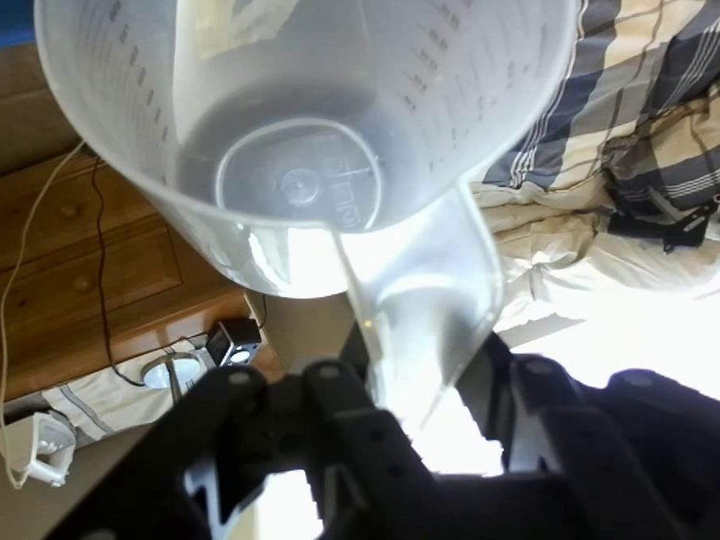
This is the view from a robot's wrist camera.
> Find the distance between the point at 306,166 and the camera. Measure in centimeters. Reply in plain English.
Relative to the camera, the point at 306,166 sits at a depth of 24.6 centimetres.
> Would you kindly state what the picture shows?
The picture shows a translucent measuring jug held by a black gripper, with checked bedding and wooden furniture in the background.
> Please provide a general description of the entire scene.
A black gripper holds a translucent plastic measuring jug by its handle in what appears to be a bedroom. Blue, cream and white checked bedding lies on one side, while wooden drawers with trailing cables stand on the other. Bright light washes out part of the view.
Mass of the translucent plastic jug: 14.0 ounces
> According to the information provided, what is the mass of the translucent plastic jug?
The mass of the translucent plastic jug is 14.0 ounces.
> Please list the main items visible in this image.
Measuring jug, black gripper, checked bedding, wooden drawers, cables
